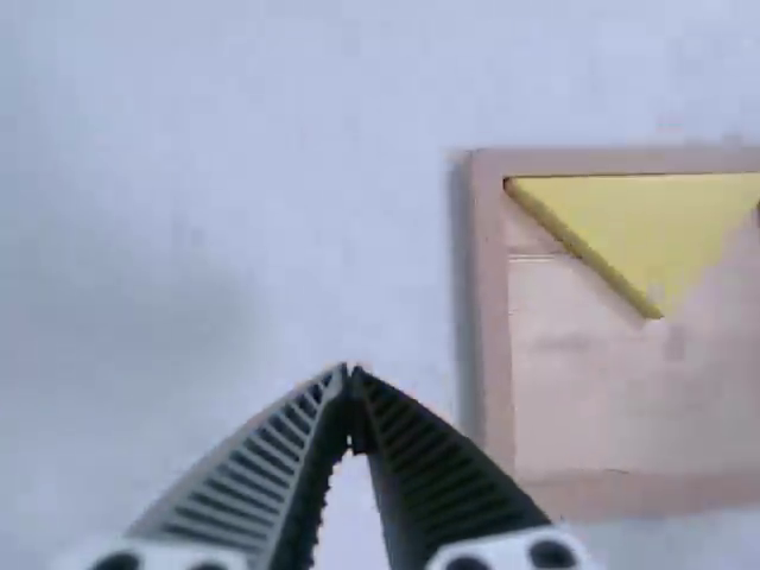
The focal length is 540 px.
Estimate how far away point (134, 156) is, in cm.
16.8
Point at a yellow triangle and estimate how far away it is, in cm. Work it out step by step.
Location: (641, 232)
Opposite edges: (632, 175), (634, 306)
Apparent size = sqrt((634 - 632)**2 + (306 - 175)**2) = 131 px
Actual size ~ 4.1 cm
Distance = focal length * actual size / apparent size = 540 * 4.1 / 131 = 16.9 cm
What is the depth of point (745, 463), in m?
0.177
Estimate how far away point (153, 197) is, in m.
0.168
